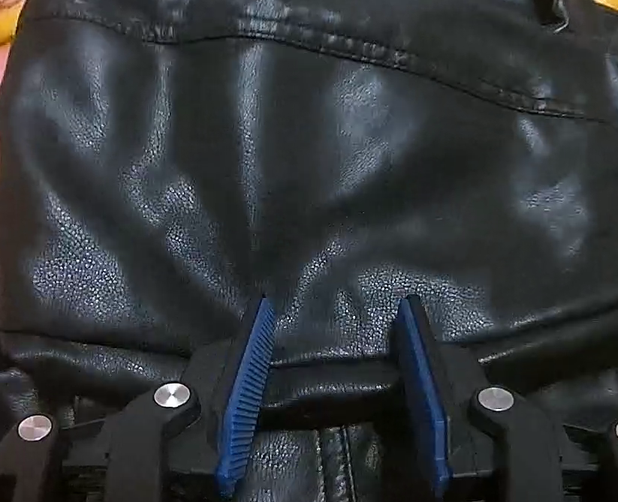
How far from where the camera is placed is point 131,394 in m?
0.104

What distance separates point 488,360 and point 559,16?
213 millimetres

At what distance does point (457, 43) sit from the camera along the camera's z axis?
160 mm

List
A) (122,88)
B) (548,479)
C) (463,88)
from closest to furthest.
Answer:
(548,479)
(122,88)
(463,88)

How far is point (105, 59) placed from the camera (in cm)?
13.2

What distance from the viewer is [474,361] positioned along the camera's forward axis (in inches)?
3.61

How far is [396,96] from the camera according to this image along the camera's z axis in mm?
143

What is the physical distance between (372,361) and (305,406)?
0.069 ft

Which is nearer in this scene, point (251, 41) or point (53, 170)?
point (53, 170)

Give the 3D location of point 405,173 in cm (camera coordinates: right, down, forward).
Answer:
(2.9, -2.3, 13.4)

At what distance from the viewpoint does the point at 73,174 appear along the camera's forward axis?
0.116 m

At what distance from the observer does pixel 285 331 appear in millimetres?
120

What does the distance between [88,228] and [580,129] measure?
177 millimetres

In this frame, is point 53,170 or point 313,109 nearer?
point 53,170

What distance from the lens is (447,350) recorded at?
9.6 centimetres

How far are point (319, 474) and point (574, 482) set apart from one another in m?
0.070

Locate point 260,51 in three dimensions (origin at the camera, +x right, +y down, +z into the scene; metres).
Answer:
(-0.016, -0.064, 0.139)
